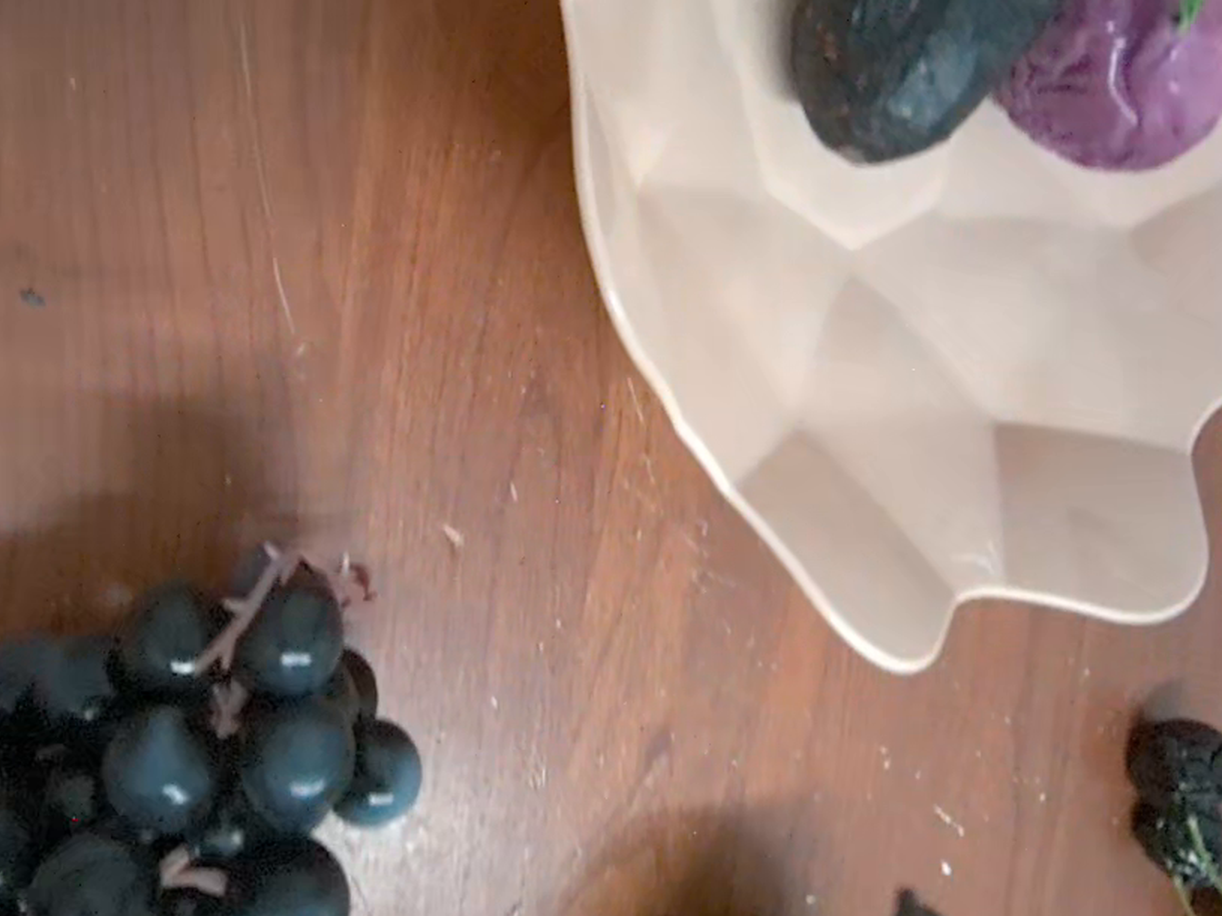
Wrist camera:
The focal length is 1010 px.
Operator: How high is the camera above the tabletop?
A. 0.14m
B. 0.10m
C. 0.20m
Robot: C
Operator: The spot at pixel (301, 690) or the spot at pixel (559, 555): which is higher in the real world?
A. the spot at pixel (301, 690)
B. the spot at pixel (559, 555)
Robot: A
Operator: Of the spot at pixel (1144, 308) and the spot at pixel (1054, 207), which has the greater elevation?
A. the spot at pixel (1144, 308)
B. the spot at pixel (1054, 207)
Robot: A
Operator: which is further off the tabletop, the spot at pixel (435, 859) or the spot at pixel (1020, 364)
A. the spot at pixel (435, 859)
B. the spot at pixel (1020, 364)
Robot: B
